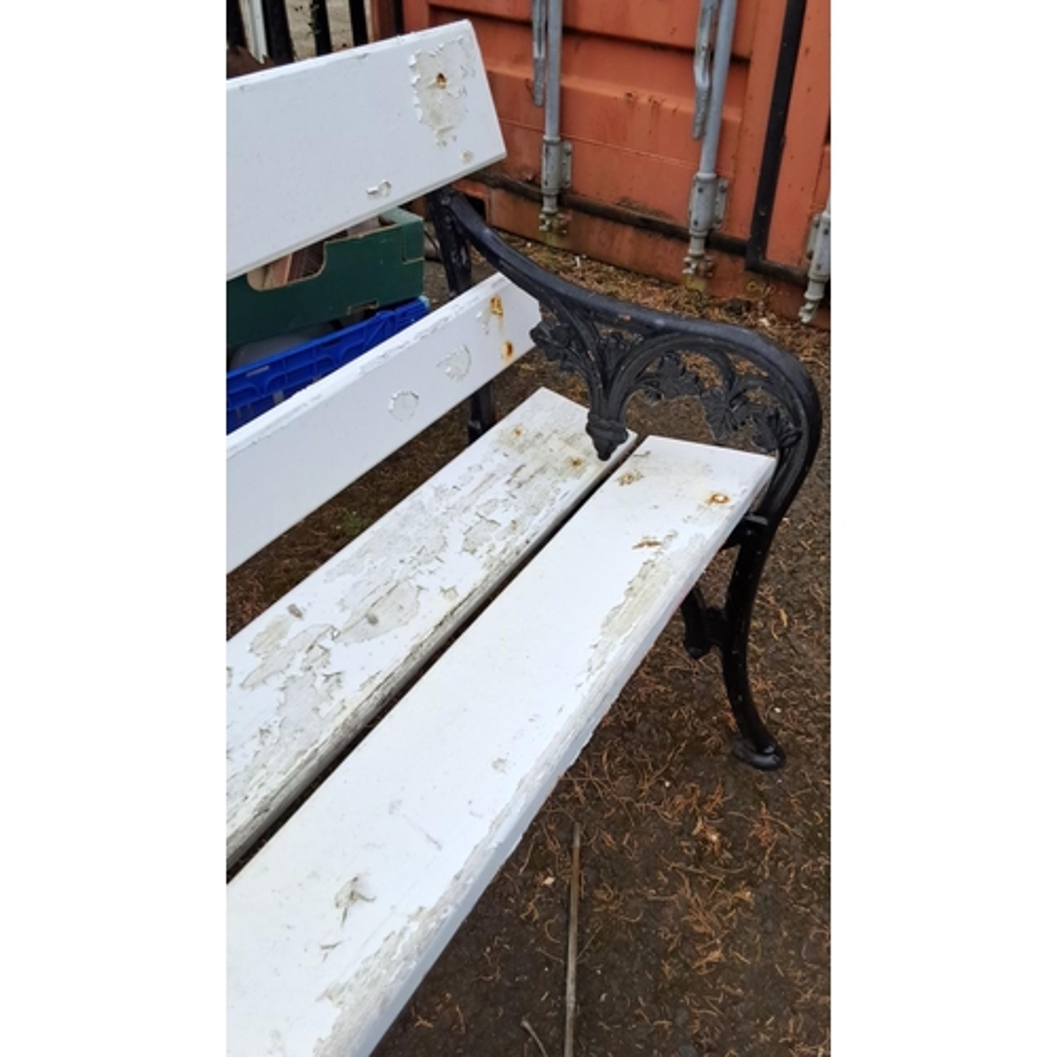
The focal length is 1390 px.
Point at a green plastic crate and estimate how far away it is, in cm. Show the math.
Pixel: (337, 284)
Opposite edges: (229, 328), (423, 244)
Apparent size = sqrt((423 - 229)^2 + (328 - 244)^2) = 211 px
Real size: about 35.0 cm
Distance from the camera = focal length * real size / apparent size = 1390 * 35.0 / 211 = 230.6 cm
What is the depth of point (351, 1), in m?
3.012
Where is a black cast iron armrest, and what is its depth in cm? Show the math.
Pixel: (662, 373)
Opposite edges: (455, 191), (781, 762)
Apparent size = sqrt((781 - 455)^2 + (762 - 191)^2) = 658 px
Real size: about 82.1 cm
Distance from the camera = focal length * real size / apparent size = 1390 * 82.1 / 658 = 173.4 cm
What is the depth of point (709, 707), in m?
2.053
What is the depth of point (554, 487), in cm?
178.5
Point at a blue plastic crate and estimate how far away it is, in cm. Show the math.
Pixel: (311, 362)
Opposite edges: (229, 404), (428, 301)
Apparent size = sqrt((428 - 229)^2 + (404 - 301)^2) = 224 px
Real size: about 36.3 cm
Distance from the camera = focal length * real size / apparent size = 1390 * 36.3 / 224 = 225.3 cm
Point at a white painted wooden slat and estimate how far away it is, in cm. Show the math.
Pixel: (394, 605)
Opposite edges: (229, 859), (580, 411)
Apparent size = sqrt((580 - 229)^2 + (859 - 411)^2) = 569 px
Real size: about 66.7 cm
Distance from the camera = focal length * real size / apparent size = 1390 * 66.7 / 569 = 162.9 cm
